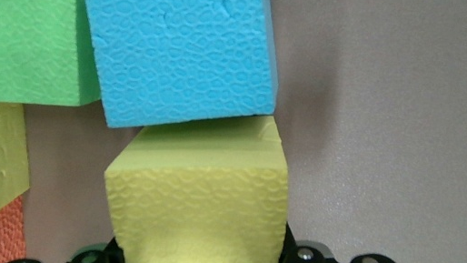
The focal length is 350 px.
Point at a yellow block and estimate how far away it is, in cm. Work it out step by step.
Location: (196, 189)
Opposite edges: (111, 212), (286, 212)
Span in pixels = 286 - 111 = 175 px
Physical span ≈ 5.6 cm
Distance = focal length × physical span / span in pixels = 350 × 5.6 / 175 = 11.2 cm
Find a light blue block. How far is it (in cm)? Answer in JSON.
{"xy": [180, 17], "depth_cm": 11.3}
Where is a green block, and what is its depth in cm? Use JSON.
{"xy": [14, 33], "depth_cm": 12.1}
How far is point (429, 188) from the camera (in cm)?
17.2
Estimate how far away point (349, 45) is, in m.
0.167
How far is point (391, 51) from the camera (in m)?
0.164
